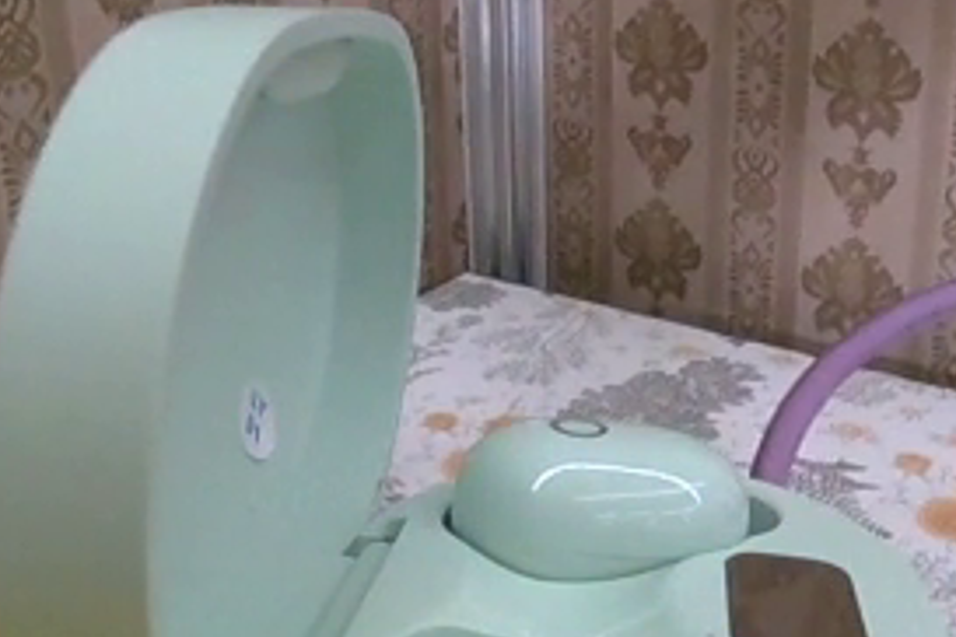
- If this photo were flipped upside down, would the glossy whitish earbud @ (569, 498) appear above the lid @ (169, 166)?
A. yes
B. no
- A
- Suppose the picture is shown in a mirror. Does the lid then appear on the right?
A. yes
B. no
- A
- Discarding the one that sits higher in the picture, which of the glossy whitish earbud @ (569, 498) or the lid is kept?
A. the glossy whitish earbud
B. the lid
- A
